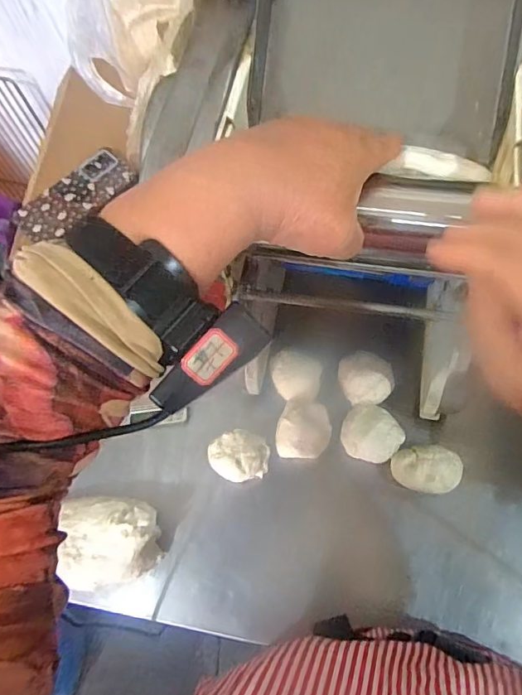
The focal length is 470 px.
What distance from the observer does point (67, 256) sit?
224mm

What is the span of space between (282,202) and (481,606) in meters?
0.488

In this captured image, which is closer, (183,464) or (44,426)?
(44,426)

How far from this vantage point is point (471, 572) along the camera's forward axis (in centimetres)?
50.3

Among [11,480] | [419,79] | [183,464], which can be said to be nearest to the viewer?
[11,480]

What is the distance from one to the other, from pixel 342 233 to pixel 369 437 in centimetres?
33.5

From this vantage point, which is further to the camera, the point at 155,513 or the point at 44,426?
the point at 155,513

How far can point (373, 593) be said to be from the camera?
19.78 inches

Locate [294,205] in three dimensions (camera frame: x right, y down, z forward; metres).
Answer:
(0.018, -0.073, 0.247)

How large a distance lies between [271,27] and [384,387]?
1.249 feet

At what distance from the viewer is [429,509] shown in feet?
1.759

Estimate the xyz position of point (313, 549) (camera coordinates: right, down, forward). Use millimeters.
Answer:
(62, 237, 533)

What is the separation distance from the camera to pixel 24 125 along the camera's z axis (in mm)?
1041

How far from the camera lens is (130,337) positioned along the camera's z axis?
227 millimetres

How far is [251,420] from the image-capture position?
0.609 meters

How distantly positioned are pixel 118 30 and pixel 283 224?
26.0cm

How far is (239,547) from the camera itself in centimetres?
54.4

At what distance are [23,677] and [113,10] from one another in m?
0.433

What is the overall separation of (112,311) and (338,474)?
1.372 ft

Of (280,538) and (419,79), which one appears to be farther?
(280,538)

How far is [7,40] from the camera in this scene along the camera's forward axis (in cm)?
89.5

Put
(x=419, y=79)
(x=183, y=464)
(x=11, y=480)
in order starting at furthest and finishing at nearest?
(x=183, y=464), (x=419, y=79), (x=11, y=480)

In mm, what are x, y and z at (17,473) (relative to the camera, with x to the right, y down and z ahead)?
(-109, 58, 219)
